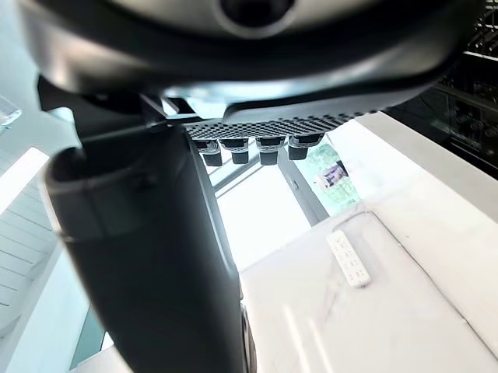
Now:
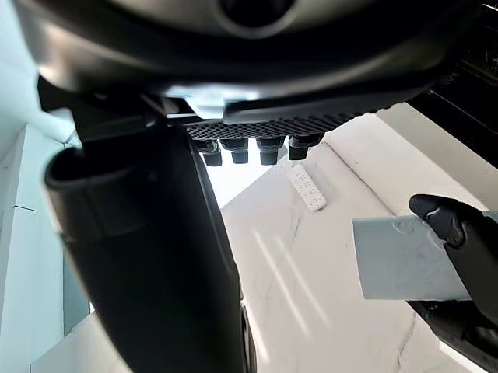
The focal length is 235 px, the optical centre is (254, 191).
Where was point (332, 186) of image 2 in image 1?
[379, 261]
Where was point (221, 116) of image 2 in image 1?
on the gripper
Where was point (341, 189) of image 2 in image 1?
[390, 268]
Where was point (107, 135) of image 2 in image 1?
on the gripper
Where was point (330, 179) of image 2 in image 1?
[376, 253]
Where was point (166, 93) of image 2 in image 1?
on the gripper
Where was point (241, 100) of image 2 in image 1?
on the gripper
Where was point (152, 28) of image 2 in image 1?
on the gripper
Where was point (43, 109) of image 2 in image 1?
on the gripper
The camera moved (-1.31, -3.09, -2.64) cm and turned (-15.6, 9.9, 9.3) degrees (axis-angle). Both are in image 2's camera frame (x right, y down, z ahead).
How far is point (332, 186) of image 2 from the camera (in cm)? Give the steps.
Same point in image 1: (379, 261)
Lens distortion: small
Corrected for the turn = (379, 261) rotated by (15.6, -9.9, -9.3) degrees = (332, 177)
Shift in y = 177 - 186 = -9 px, too small to triangulate
Depth by eye ≈ 89.1 cm
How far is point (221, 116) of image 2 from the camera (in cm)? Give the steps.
Same point in image 1: it moves with the camera, so can't triangulate
Depth by eye ≈ 6.5 cm
